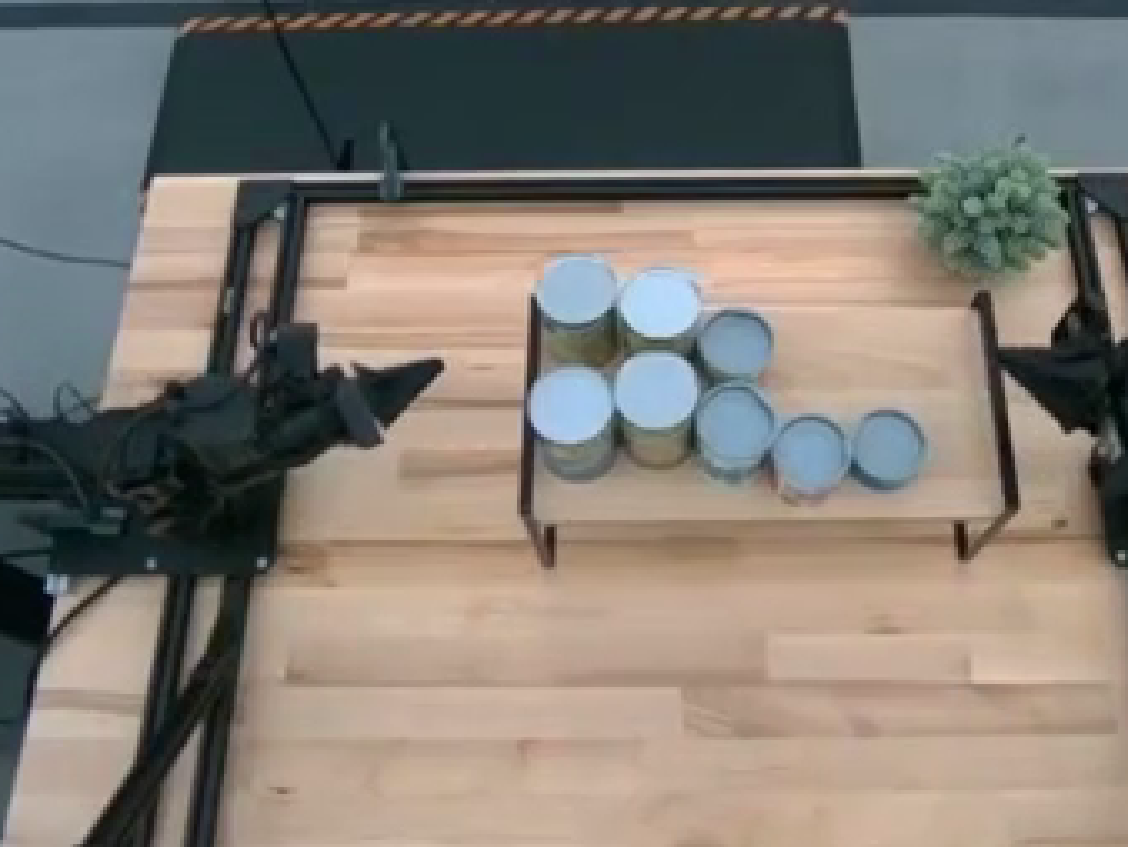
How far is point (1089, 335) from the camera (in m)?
0.808
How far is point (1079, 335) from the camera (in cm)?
81.3
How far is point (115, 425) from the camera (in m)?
0.856
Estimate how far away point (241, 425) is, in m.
0.795
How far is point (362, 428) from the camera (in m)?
0.834
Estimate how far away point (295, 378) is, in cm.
87.8
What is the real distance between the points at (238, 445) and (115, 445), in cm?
12.1
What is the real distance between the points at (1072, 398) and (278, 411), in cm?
63.1
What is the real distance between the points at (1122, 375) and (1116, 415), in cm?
4.4
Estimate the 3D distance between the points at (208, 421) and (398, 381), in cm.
17.1
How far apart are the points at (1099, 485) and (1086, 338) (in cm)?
11.8
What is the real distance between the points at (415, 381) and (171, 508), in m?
0.229
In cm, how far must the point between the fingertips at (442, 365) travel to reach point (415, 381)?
3.2
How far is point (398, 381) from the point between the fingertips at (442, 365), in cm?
4.5
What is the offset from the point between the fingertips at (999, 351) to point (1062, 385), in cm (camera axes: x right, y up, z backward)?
4.7, -2.5, 0.4
